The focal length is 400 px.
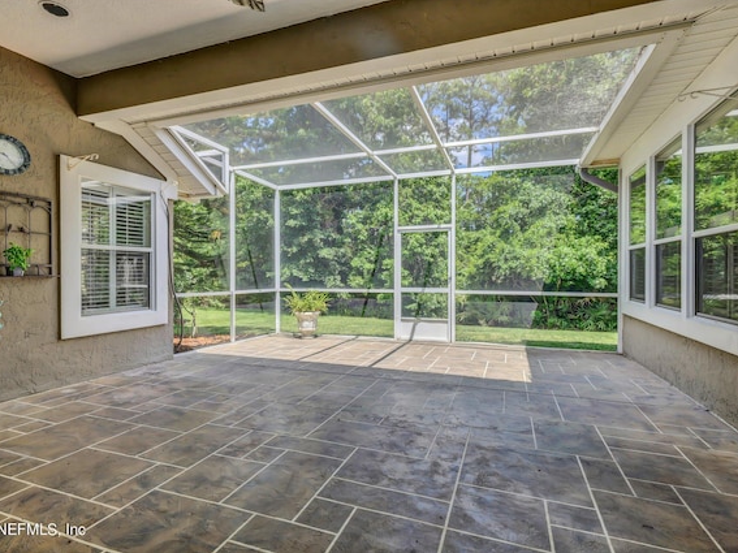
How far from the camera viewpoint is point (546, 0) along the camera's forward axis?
2.28 meters

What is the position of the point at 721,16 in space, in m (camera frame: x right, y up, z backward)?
(2.11, 1.56, -2.40)

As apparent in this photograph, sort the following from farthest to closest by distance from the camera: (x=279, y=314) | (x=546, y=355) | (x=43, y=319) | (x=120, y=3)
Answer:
(x=279, y=314) → (x=546, y=355) → (x=43, y=319) → (x=120, y=3)

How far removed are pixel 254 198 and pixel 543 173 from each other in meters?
4.74

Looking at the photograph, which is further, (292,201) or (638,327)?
(292,201)

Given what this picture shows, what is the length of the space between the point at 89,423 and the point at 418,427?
91.1 inches

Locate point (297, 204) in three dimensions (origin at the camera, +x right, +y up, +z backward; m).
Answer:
(-1.36, 1.36, -7.45)

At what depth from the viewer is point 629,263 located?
5.28 metres

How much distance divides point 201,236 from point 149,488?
431 cm

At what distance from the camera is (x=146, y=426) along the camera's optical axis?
2.72 m

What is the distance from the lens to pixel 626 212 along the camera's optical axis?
536 cm

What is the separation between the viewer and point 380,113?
3958 millimetres

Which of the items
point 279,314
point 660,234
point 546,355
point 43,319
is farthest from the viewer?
point 279,314

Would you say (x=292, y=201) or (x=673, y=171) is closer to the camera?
(x=673, y=171)

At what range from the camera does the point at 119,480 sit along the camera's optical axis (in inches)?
78.1

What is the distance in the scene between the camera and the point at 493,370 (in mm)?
4449

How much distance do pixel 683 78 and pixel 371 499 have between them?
3906mm

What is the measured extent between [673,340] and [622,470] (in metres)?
2.31

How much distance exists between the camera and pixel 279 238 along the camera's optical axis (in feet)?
24.4

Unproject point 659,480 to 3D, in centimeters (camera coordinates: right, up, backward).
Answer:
(149, -105, -206)

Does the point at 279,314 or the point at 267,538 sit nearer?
the point at 267,538

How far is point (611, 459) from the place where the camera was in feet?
7.50

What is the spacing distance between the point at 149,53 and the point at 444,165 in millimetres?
4083
